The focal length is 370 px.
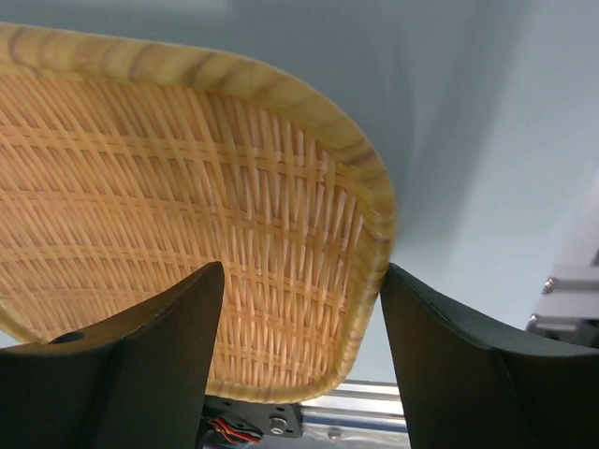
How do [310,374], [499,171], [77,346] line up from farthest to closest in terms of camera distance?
[310,374]
[499,171]
[77,346]

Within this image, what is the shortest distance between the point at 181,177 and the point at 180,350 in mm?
69

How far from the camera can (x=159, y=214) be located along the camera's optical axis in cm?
15.8

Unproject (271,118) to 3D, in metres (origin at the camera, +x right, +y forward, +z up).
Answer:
(-0.010, 0.115, 0.034)

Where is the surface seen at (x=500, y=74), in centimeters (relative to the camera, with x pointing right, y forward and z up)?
(6.2, 11.4, 4.8)

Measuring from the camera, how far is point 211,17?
11.4cm

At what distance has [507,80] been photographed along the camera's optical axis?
0.115 m

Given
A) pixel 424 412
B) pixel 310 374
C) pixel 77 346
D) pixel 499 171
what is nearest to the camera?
pixel 77 346

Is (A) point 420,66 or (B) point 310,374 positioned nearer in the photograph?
(A) point 420,66

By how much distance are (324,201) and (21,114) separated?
11.5cm

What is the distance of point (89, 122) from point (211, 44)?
0.172ft

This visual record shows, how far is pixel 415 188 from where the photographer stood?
0.475 feet

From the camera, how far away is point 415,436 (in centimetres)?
10.4

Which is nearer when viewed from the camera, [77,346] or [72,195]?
[77,346]

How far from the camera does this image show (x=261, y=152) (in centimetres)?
12.6

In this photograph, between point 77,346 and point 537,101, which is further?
point 537,101

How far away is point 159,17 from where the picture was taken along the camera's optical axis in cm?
11.6

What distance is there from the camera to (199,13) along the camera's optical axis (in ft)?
0.373

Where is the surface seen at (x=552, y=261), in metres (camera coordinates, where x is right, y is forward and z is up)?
(0.112, 0.163, -0.015)

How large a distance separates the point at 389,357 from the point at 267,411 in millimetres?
106

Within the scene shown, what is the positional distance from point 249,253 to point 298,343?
62mm

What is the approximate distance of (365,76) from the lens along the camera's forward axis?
0.120m

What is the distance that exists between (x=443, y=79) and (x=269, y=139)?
60 millimetres
